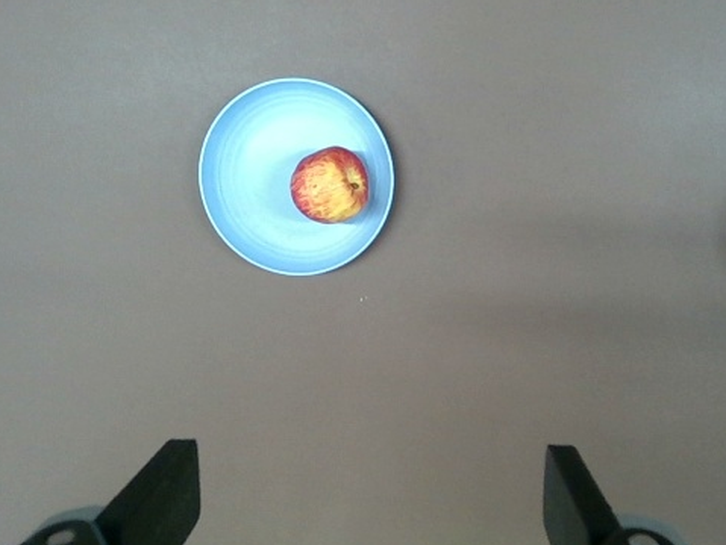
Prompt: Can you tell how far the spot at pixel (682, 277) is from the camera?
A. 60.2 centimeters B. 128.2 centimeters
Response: A

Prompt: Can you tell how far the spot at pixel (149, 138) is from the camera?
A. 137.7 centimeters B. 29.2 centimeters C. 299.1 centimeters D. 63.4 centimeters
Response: D

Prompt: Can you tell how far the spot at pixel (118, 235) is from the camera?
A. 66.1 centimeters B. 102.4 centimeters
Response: A

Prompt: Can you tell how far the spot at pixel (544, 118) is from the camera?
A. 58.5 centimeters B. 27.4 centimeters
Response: A

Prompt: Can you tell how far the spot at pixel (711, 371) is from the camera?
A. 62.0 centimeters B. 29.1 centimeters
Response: A

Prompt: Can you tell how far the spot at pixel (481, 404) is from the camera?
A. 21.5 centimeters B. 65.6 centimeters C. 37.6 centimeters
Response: B

